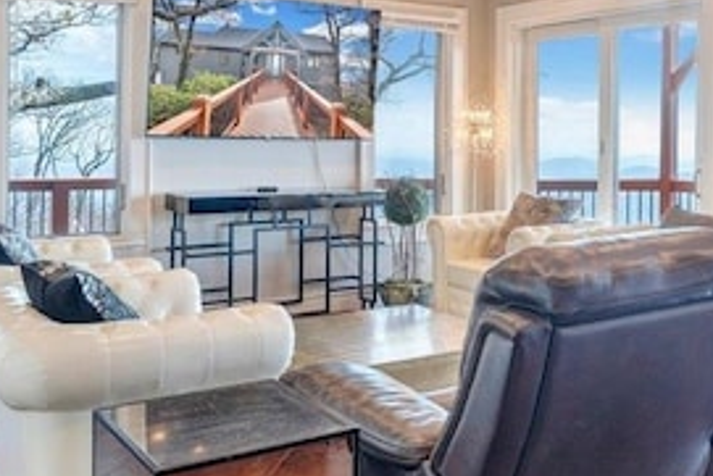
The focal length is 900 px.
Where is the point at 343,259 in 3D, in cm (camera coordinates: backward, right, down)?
(-651, -7, 14)

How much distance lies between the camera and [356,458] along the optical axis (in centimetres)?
199

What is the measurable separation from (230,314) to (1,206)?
3.12m

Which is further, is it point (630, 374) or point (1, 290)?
point (1, 290)

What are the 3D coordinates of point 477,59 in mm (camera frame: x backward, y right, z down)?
(-6734, 931, -1372)

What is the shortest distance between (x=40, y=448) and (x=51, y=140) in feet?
10.7

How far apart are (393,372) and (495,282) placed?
6.02ft

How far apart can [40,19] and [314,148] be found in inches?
75.6

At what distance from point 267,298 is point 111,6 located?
2.13m

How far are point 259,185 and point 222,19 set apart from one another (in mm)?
1127

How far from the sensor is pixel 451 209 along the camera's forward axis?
6775 millimetres

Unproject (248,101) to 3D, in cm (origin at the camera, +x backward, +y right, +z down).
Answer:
(-595, -69, -90)

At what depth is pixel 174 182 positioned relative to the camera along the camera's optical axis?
5.87 m

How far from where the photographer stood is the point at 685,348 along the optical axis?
1876 mm

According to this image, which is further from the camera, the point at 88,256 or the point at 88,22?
the point at 88,22

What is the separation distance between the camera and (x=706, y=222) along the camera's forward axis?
11.8 feet

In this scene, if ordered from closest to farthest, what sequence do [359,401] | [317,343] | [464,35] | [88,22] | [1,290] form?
1. [359,401]
2. [1,290]
3. [317,343]
4. [88,22]
5. [464,35]

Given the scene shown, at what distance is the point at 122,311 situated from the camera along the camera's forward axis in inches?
108

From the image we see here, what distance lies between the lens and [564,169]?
6.32m

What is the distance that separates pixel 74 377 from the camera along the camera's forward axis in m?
2.43

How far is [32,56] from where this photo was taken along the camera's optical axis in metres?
5.35

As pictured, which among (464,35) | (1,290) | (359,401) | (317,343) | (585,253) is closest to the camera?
(585,253)

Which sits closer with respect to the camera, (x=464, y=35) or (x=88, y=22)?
(x=88, y=22)
